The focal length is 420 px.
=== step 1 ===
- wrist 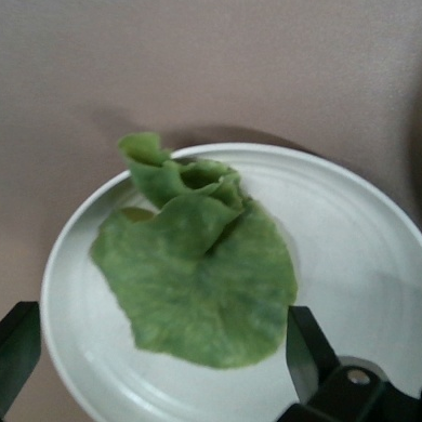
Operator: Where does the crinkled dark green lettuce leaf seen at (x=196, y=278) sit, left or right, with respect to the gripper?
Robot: Right.
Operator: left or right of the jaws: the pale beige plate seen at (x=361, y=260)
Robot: Right.
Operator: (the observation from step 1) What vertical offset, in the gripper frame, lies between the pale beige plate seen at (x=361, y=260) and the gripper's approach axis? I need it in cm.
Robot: Up by 1.2 centimetres.
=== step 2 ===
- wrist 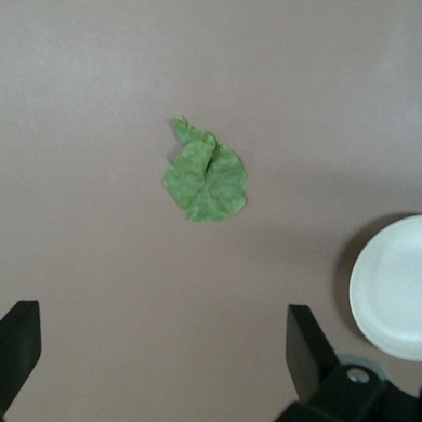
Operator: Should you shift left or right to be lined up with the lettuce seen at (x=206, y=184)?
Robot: Right.
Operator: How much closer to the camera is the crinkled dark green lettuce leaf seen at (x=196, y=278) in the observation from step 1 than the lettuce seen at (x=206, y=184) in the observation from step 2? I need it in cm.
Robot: 35.3 centimetres.
